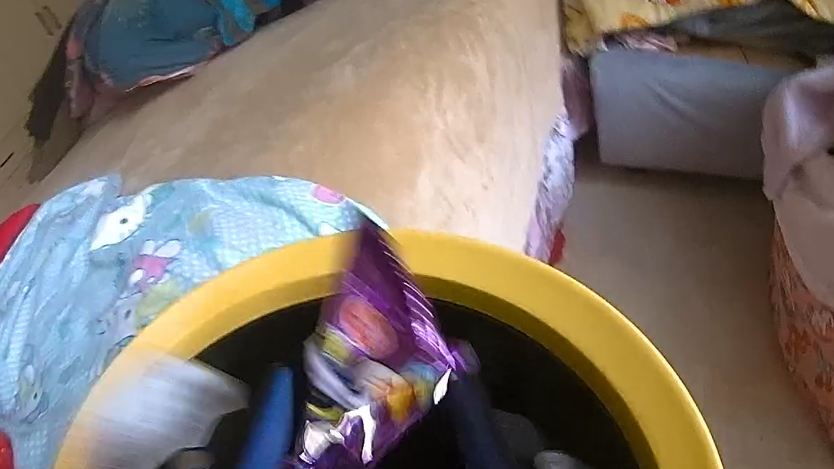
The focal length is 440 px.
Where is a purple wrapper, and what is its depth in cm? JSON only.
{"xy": [377, 356], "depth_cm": 10.1}
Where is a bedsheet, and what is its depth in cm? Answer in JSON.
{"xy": [98, 262], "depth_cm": 33.8}
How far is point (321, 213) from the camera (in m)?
0.316
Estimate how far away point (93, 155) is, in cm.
90.5
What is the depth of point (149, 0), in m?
0.804
